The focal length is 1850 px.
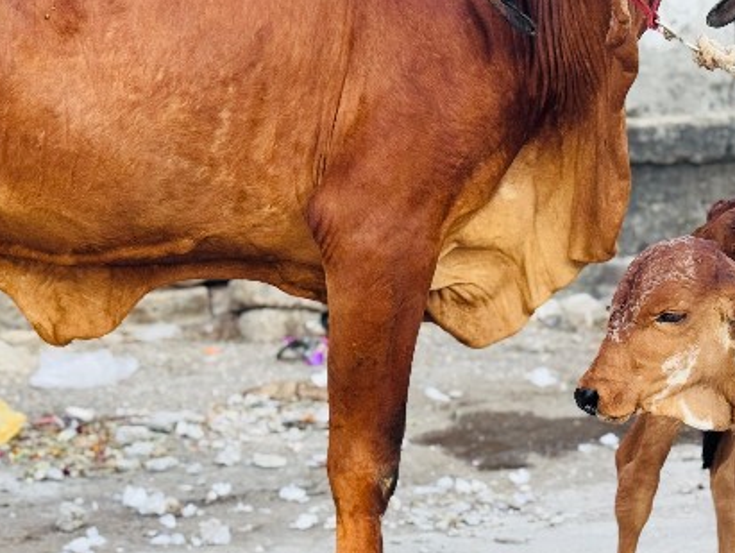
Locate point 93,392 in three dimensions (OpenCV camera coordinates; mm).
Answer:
(-1000, 425, 6738)

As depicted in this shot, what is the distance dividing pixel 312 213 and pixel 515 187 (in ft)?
1.76

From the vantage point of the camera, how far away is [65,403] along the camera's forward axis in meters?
6.62

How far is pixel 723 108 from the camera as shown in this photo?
809 cm

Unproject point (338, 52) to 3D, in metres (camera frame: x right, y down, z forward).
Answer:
(-0.06, -0.49, 4.04)

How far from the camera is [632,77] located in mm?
4223

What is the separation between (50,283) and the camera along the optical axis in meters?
4.27

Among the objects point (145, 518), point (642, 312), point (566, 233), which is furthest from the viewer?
point (145, 518)

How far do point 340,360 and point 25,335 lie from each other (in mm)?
3429

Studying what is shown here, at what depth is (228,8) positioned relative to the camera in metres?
3.99

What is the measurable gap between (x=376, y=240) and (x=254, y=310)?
3.50 meters

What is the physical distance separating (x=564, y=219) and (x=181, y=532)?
1699 millimetres

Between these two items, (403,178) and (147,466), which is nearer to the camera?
(403,178)

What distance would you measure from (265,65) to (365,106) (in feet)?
0.78

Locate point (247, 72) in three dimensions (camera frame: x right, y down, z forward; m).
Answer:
(-0.26, -0.44, 4.00)

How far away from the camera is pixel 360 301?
4.00 m

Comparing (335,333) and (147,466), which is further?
(147,466)

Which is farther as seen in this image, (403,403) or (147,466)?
(147,466)

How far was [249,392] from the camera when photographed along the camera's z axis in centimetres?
673

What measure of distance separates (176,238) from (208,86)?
376 millimetres

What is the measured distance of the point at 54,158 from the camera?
3.92 metres

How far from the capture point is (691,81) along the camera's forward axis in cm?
800

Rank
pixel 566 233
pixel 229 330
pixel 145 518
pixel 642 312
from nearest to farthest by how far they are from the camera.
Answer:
pixel 642 312 → pixel 566 233 → pixel 145 518 → pixel 229 330
